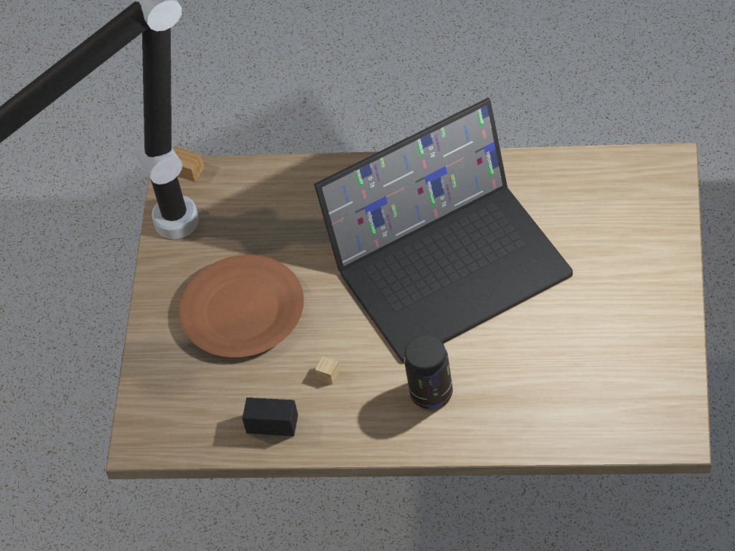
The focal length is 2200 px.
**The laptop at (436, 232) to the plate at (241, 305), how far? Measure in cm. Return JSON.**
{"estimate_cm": 37}

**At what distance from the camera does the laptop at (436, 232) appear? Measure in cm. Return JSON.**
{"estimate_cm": 388}

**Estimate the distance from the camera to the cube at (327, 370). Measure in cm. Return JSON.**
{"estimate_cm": 371}

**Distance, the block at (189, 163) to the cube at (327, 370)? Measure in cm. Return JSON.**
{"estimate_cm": 53}

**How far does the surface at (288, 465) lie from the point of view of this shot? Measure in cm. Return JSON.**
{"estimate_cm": 364}

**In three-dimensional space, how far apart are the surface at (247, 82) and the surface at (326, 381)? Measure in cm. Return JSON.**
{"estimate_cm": 150}

